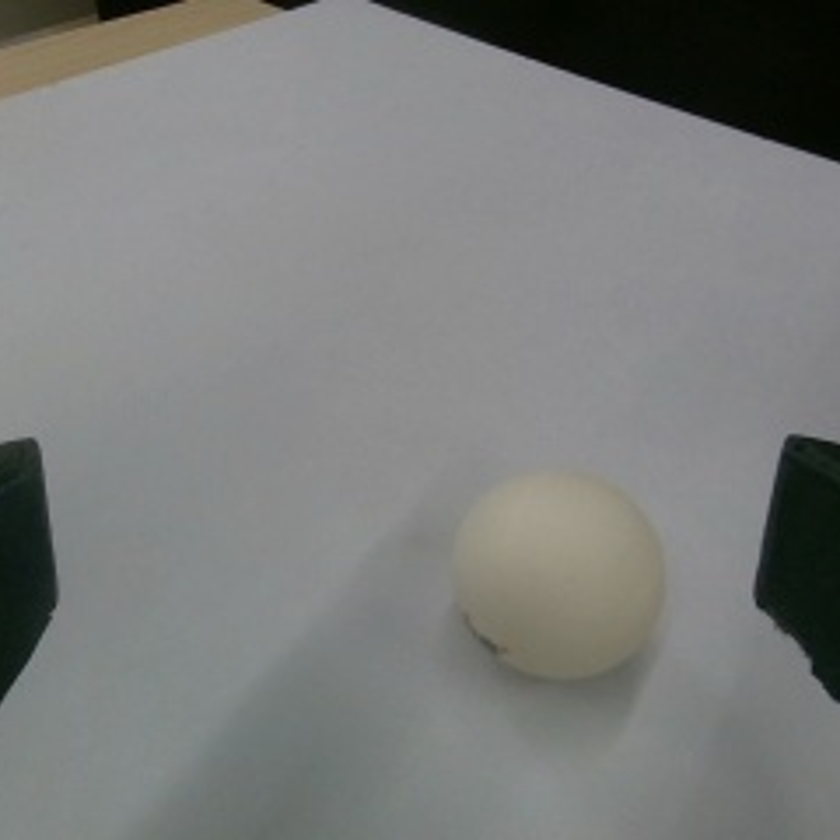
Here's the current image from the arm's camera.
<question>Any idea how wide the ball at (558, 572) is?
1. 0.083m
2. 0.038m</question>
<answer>2</answer>
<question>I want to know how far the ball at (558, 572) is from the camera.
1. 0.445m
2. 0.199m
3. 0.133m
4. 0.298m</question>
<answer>3</answer>
